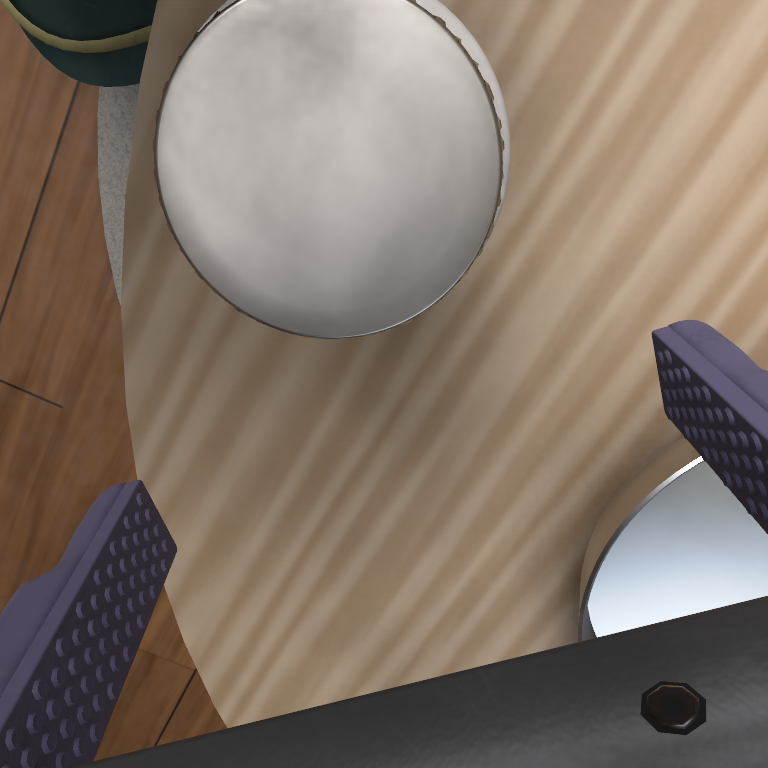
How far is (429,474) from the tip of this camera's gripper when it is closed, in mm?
184

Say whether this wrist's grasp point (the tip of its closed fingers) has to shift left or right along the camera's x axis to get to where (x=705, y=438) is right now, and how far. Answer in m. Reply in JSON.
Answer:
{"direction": "right", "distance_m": 0.054}

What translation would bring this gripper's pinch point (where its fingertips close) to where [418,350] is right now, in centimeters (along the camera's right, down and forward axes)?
(1.2, -2.8, 15.8)

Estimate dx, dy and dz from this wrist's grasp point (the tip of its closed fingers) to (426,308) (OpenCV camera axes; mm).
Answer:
(6, -30, 7)

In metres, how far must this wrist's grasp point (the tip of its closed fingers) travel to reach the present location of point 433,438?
0.176

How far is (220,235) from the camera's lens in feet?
0.500

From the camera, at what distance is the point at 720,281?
0.300 m

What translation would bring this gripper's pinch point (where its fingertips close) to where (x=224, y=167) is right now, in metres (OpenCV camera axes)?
(-0.036, -0.058, -0.005)

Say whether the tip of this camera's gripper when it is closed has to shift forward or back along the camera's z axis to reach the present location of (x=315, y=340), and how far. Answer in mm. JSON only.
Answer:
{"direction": "forward", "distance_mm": 156}

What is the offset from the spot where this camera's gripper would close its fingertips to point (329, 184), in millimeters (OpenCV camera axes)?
(-15, -55, -4)

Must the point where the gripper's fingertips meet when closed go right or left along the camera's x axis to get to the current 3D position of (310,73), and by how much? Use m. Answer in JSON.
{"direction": "left", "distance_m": 0.018}

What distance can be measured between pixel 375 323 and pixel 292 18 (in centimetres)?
6.3

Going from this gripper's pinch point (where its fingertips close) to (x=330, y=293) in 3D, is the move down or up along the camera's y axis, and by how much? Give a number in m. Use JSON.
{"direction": "up", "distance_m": 0.033}

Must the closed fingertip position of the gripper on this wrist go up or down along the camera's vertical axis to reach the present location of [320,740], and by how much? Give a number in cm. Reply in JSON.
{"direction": "down", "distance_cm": 1.7}

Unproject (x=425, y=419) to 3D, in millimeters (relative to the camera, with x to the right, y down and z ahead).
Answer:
(19, 16, 323)

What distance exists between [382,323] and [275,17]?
0.065m

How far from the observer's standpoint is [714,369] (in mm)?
121

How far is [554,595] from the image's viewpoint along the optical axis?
0.359 m

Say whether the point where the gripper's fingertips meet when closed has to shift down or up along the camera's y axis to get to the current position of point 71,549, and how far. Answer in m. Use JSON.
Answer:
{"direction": "down", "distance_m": 0.018}

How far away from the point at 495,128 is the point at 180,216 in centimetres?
6.8
